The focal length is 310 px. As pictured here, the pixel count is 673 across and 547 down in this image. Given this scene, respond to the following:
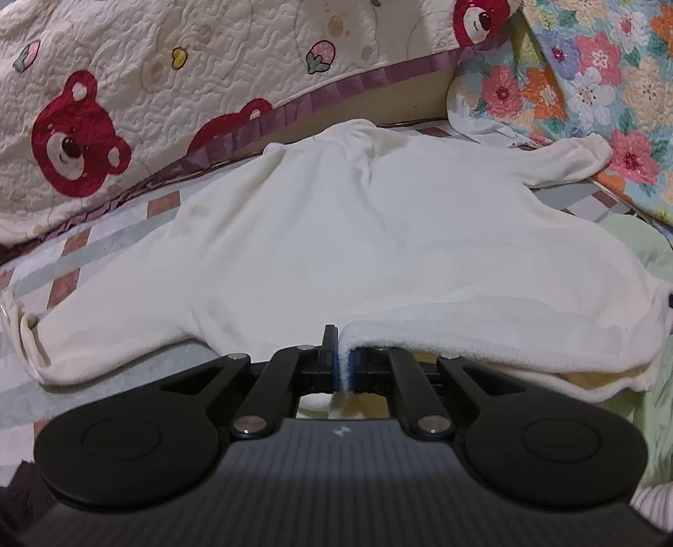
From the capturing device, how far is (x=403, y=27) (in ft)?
1.875

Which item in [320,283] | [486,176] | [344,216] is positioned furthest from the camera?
[486,176]

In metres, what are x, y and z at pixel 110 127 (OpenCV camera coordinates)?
(-0.445, -0.255, 0.449)

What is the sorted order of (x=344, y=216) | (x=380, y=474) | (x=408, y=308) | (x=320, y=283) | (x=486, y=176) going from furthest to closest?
(x=486, y=176) → (x=344, y=216) → (x=320, y=283) → (x=408, y=308) → (x=380, y=474)

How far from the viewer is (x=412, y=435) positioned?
60 mm

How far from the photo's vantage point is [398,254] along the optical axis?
37.7 centimetres

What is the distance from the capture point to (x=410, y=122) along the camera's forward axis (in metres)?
0.760

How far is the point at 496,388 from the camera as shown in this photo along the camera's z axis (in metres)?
0.081

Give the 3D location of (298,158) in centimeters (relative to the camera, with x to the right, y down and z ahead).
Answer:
(-7.4, -17.7, 53.1)

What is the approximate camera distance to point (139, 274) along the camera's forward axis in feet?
1.239

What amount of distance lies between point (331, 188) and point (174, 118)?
0.351 metres

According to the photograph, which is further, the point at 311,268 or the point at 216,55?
the point at 216,55

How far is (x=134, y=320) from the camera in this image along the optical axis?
321 millimetres

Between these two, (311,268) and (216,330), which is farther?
(311,268)

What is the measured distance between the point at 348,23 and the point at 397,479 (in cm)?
72.7

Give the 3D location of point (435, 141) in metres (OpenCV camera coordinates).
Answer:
(0.203, -0.253, 0.622)

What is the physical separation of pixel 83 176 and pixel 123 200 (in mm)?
112

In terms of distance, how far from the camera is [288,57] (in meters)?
0.537

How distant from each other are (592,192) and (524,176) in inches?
8.28

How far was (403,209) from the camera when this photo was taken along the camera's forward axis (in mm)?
451

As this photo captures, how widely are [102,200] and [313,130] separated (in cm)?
49.6

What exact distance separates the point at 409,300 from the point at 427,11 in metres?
0.688

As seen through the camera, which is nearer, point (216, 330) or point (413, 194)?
point (216, 330)
